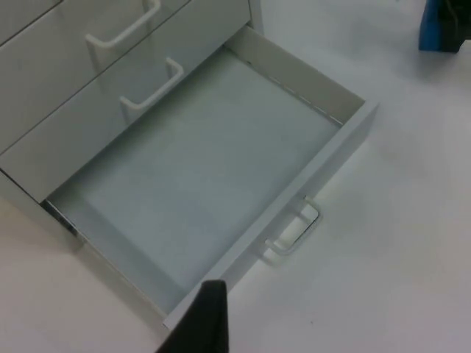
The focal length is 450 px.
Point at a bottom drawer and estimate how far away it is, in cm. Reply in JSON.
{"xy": [187, 198], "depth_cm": 53.2}
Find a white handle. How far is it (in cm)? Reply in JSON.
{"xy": [110, 44], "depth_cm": 37.6}
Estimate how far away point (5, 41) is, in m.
0.329
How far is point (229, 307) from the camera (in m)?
0.459
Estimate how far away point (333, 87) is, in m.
0.523
